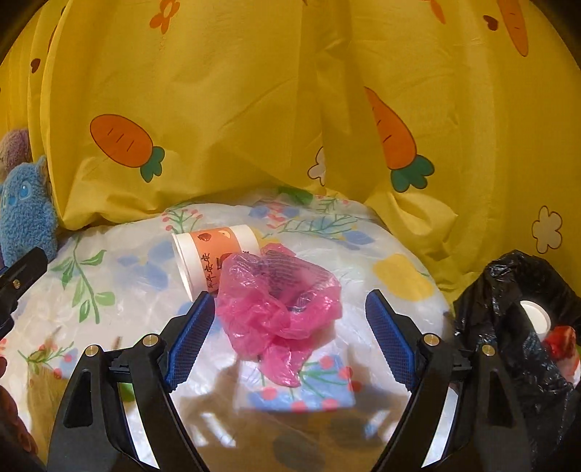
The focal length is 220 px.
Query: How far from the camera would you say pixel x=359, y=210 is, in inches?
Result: 13.9 inches
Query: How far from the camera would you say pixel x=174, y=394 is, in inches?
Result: 4.9 inches
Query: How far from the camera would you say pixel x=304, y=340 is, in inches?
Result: 6.5 inches
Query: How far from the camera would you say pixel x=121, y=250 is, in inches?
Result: 9.7 inches
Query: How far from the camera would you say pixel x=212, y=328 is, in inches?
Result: 7.2 inches
